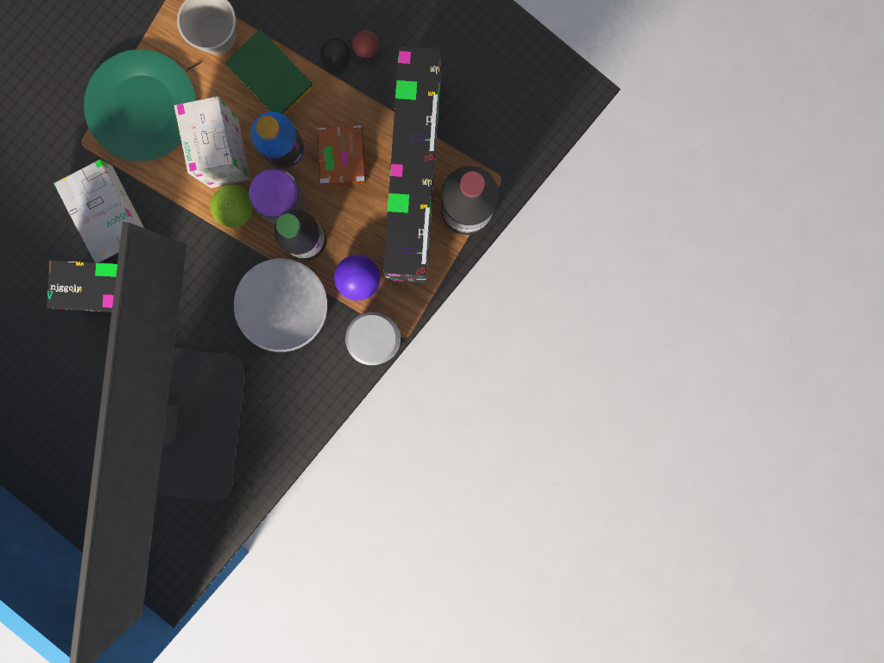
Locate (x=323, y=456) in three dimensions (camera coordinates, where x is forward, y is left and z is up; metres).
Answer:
(2.511, 0.242, -0.254)

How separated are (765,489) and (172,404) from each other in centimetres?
129.5

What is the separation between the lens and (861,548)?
251.5 centimetres

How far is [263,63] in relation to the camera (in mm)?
1795

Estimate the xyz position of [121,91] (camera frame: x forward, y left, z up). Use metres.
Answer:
(1.817, 0.473, 0.353)

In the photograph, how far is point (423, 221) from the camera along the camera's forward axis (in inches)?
63.49

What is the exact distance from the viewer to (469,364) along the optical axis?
2.513 m

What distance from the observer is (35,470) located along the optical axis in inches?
71.61

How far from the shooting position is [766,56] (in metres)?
2.520

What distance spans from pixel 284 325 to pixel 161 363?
0.251 metres

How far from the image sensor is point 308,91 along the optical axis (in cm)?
181.5

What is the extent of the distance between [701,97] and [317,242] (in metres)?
1.132

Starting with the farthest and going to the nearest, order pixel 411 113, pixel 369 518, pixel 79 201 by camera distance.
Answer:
pixel 369 518
pixel 79 201
pixel 411 113

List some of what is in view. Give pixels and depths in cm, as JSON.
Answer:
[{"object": "box", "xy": [341, 155], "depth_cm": 179.3}]

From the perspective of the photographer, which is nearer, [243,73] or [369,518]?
[243,73]

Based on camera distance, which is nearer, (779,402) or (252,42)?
(252,42)

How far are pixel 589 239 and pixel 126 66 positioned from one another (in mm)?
1059

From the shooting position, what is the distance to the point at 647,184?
2517 mm
